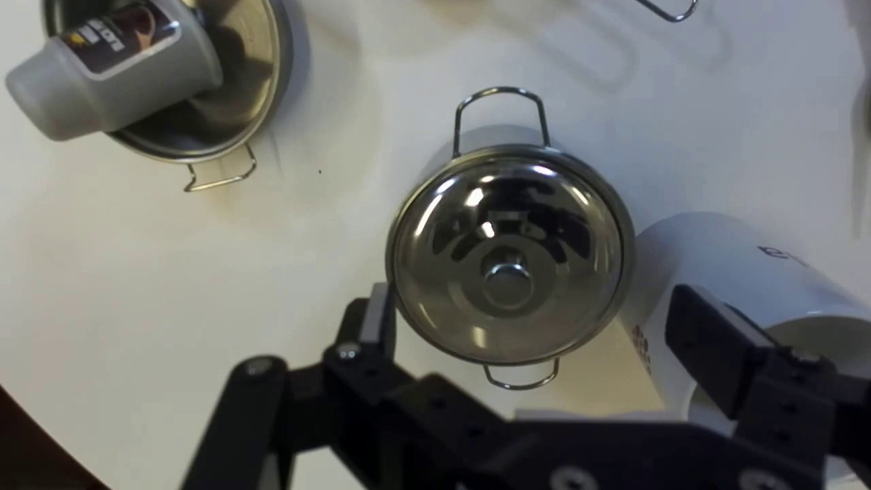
What's the grasp width for the pot at (512, 239)?
a. 2.5 inches
b. 3.5 inches
b
Camera-wise, the pot at (512, 239) or the mug at (699, 249), which is closer?
a. the mug
b. the pot
b
